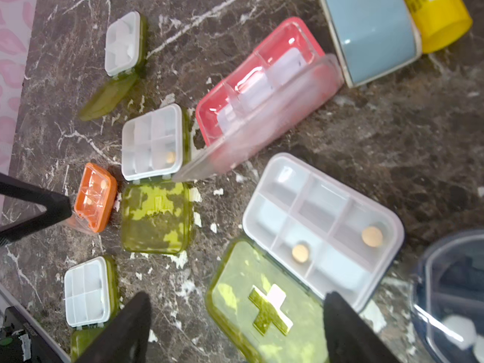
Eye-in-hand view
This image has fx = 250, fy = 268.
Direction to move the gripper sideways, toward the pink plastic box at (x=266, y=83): right.
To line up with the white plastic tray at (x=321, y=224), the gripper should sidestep right.
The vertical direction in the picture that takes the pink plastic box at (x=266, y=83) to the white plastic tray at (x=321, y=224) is down.
